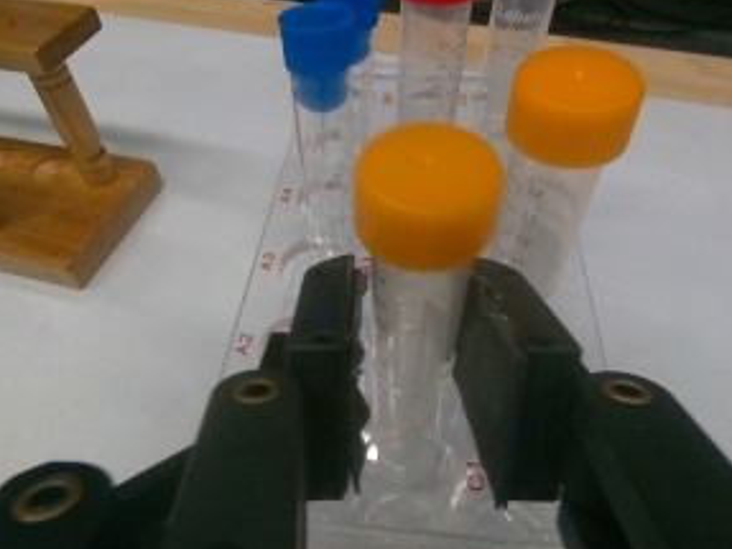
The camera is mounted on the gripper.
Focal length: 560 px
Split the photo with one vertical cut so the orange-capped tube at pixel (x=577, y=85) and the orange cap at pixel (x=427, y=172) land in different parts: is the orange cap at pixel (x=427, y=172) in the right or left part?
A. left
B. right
A
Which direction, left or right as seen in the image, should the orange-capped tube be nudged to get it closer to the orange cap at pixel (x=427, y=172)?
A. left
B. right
A
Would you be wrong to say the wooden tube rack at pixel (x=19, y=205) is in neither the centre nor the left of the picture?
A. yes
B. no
A
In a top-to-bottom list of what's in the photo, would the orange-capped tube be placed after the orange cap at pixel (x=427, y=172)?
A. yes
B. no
B
